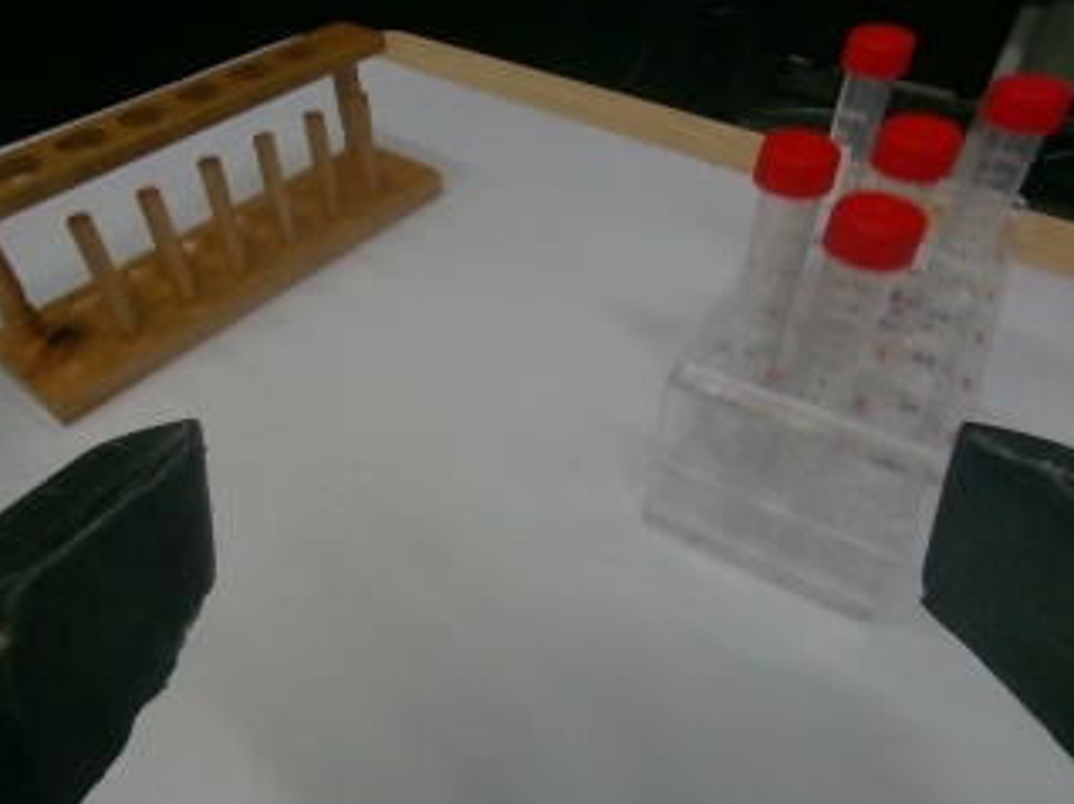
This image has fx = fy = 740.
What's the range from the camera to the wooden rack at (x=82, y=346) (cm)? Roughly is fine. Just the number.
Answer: 32
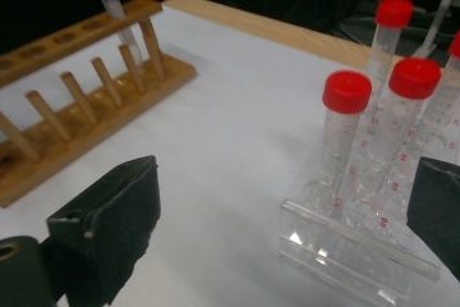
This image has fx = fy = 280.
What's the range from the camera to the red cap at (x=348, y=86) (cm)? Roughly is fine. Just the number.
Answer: 12
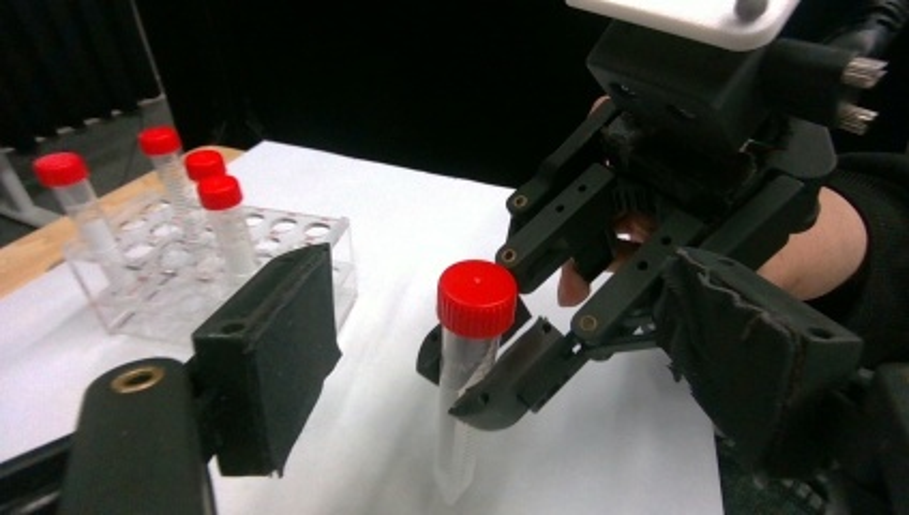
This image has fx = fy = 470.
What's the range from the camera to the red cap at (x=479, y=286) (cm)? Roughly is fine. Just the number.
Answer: 12
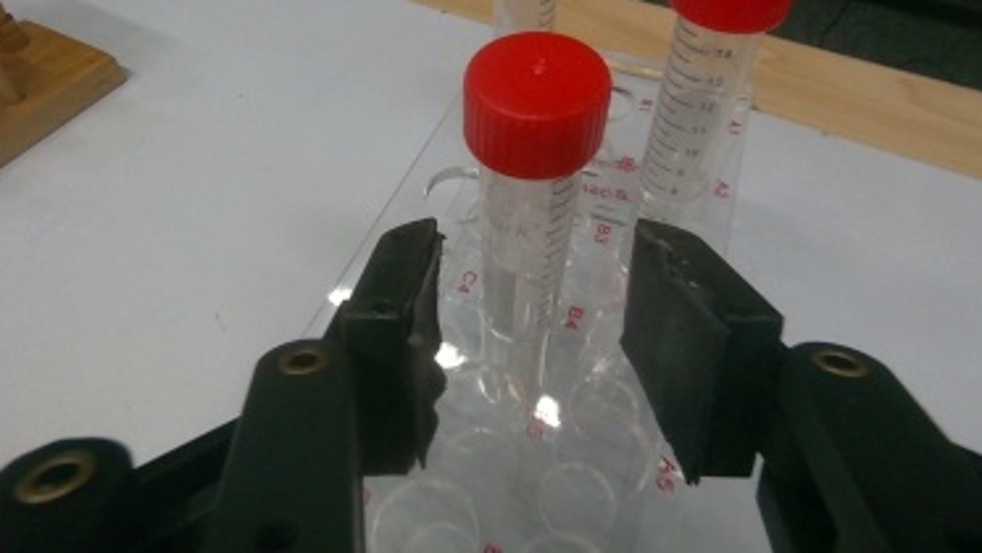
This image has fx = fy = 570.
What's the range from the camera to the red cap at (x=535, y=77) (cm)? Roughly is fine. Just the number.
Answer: 8
